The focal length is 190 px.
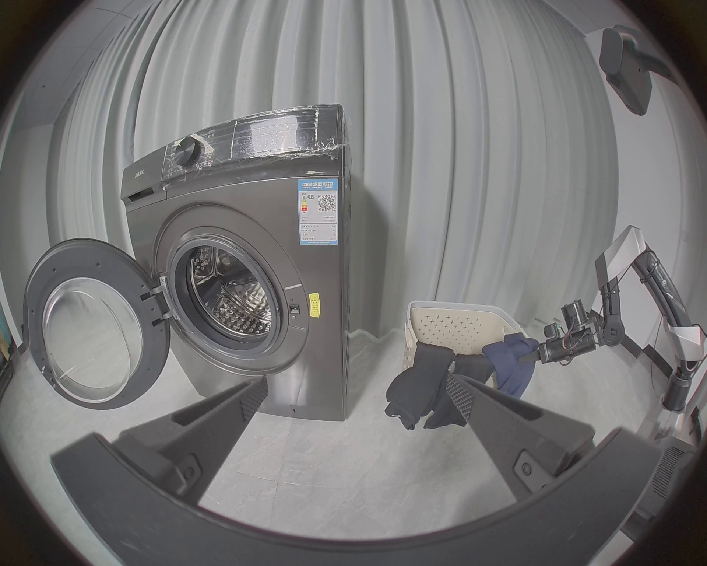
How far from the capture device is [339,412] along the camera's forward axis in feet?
1.737

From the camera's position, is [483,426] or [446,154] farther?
[446,154]

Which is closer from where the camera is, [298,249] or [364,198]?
[298,249]

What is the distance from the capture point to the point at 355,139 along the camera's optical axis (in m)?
0.656

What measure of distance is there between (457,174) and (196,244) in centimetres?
98.3

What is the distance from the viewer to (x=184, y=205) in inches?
11.40

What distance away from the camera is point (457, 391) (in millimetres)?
88

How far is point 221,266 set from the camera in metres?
0.672

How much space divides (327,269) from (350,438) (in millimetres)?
559

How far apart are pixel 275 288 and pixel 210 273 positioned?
0.485 meters

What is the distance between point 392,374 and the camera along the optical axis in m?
0.770

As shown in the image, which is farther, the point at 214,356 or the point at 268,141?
the point at 214,356

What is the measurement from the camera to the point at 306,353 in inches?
16.70

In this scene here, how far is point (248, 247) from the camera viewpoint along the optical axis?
1.105 ft

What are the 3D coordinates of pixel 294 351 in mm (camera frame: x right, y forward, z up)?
(-140, 428, -164)

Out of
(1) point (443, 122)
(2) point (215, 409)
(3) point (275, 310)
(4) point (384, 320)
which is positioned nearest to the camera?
(2) point (215, 409)

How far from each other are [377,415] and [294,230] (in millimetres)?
657

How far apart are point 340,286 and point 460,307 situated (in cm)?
51.3

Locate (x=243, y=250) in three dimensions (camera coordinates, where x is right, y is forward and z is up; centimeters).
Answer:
(-21.3, 33.9, 6.2)

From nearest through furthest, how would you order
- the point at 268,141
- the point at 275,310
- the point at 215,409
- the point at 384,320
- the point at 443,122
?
the point at 215,409
the point at 268,141
the point at 275,310
the point at 443,122
the point at 384,320

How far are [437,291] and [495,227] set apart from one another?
44.6 cm

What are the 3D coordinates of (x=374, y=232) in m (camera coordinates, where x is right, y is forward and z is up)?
(0.091, 0.801, 0.213)

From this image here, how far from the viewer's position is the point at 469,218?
75.9 centimetres
